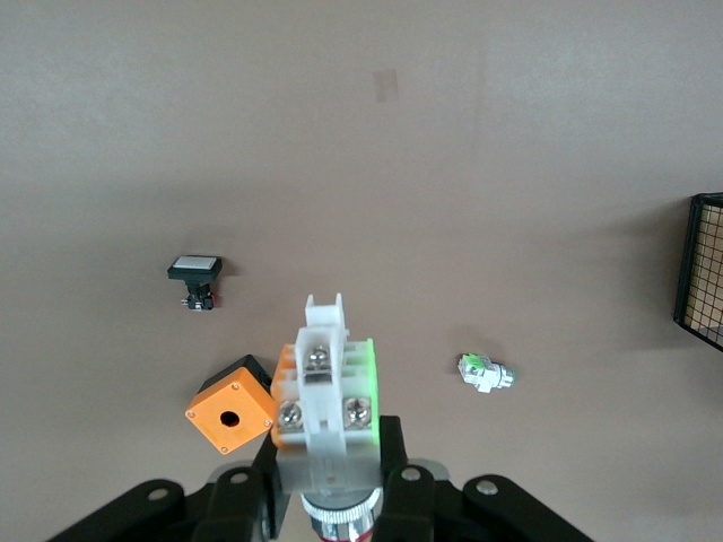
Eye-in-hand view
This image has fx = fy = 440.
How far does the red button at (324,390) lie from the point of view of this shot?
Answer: 117 millimetres
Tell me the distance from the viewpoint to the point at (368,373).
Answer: 131 millimetres
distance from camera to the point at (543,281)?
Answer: 516 millimetres
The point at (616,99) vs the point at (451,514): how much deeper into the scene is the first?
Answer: 345 millimetres
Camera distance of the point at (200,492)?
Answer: 120 millimetres
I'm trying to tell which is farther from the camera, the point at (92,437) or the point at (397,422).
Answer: the point at (92,437)
